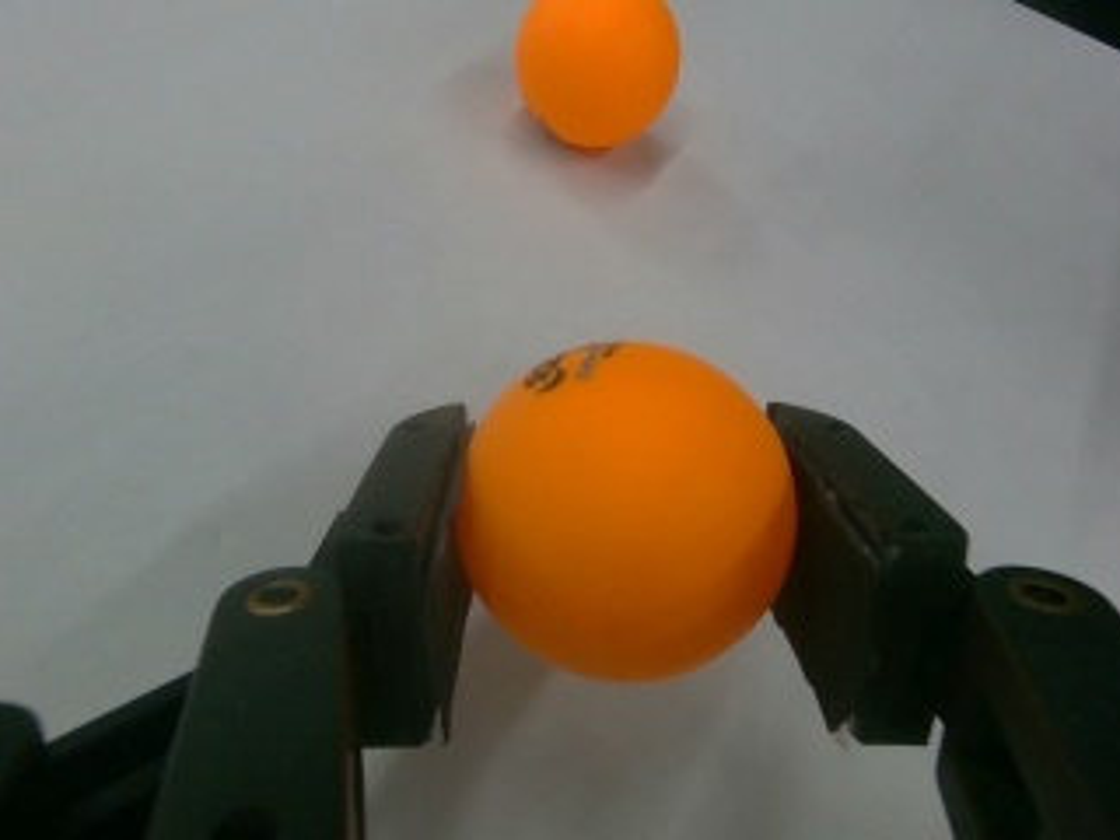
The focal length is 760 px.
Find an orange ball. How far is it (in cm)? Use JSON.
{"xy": [628, 498], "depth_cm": 6.5}
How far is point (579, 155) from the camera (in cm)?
19.6
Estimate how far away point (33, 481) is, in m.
0.123
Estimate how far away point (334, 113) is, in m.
0.187
